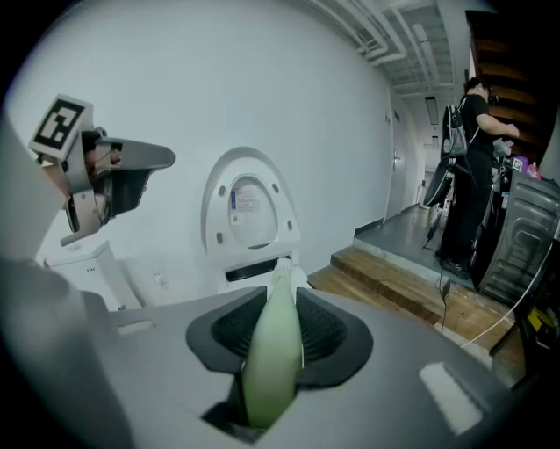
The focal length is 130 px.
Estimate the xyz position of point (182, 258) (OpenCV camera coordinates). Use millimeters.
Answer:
(-489, 172, 565)

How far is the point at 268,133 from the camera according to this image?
0.606 meters

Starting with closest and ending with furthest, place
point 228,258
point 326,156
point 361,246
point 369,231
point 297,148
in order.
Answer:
point 228,258 → point 297,148 → point 326,156 → point 361,246 → point 369,231

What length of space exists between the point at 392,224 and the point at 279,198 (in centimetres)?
198.8

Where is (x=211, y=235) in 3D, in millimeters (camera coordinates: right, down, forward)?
(-243, 41, 435)

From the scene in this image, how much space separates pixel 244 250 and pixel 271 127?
24.74 inches

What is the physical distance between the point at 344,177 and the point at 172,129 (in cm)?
114.2

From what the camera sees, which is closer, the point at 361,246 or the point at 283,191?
the point at 283,191

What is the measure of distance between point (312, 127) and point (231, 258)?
2.873 feet

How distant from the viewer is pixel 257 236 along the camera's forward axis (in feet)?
1.968

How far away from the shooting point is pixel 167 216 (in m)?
0.488

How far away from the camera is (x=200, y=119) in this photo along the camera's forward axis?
436 mm

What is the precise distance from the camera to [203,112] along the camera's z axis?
0.430 m

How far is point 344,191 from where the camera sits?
101.8 centimetres

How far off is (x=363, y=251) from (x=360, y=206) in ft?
1.490

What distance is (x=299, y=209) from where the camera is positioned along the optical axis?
83.8cm

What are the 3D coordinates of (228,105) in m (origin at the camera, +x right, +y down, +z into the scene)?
(-0.243, -0.554, 0.469)

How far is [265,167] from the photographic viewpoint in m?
0.588

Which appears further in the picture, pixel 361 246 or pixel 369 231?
pixel 369 231

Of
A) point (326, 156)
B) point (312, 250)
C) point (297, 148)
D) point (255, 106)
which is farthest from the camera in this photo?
point (312, 250)

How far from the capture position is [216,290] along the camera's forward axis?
0.697m

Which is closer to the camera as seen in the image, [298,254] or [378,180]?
[298,254]

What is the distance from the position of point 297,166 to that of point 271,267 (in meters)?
0.582
